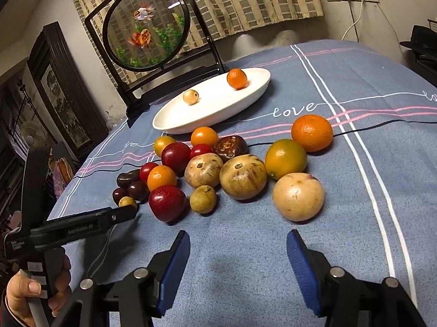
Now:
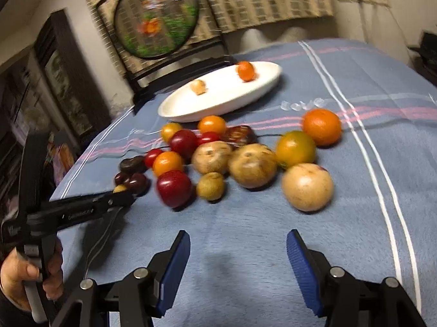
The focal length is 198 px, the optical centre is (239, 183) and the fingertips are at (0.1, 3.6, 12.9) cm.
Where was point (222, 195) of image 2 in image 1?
[213, 208]
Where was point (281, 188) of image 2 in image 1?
[272, 199]
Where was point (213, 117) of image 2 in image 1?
[204, 128]
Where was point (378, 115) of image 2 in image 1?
[370, 117]
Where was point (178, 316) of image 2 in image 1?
[178, 322]
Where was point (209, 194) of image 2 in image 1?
[200, 208]
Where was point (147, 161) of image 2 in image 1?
[142, 175]
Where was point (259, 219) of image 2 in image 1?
[251, 231]
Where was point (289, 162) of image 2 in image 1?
[278, 172]
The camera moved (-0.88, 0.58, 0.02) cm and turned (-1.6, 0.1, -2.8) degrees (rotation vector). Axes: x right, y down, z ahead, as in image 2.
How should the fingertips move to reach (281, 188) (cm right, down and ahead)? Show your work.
Match in image 1: (272, 199)
Lens distortion: small
With the camera's turn undone = (272, 199) rotated by (1.6, -0.1, 2.8) degrees = (271, 195)
Parallax in x = 271 − 281 = -10 px
Pixels from centre = 271 − 239 = 32 px
Depth = (focal length × move right − pixels from centre × move ahead) ÷ parallax = (198 × (-0.88) − 32 × 0.02) ÷ (-10) = (-174.24 − 0.64) ÷ (-10) = -174.88 ÷ (-10) = 17.5 cm
Right of the camera = (x − centre x) × depth ÷ focal length = (281 − 239) × 17.5 ÷ 198 = 3.7 cm
Down from the camera = (y − centre y) × depth ÷ focal length = (188 − 183) × 17.5 ÷ 198 = 0.4 cm
Offset = (right, down, depth) − fingertips = (3.7, 0.4, 17.5) − (0.1, 3.6, 12.9) = (3.6, -3.2, 4.6) cm
Is that point where the fingertips would close? no
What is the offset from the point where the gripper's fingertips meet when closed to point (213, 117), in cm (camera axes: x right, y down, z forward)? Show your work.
Match in image 1: (204, 128)
Lens distortion: small
With the camera's turn undone = (204, 128) rotated by (1.6, -0.1, 2.8) degrees = (206, 120)
Parallax in x = 206 − 213 = -7 px, too small to triangulate
Depth by eye ≈ 26.2 cm
Right of the camera ≈ -3.6 cm
Down from the camera ≈ -9.2 cm
Offset = (right, down, depth) − fingertips = (-3.6, -9.2, 26.2) − (0.1, 3.6, 12.9) = (-3.7, -12.8, 13.3) cm
Is that point where the fingertips would close? no
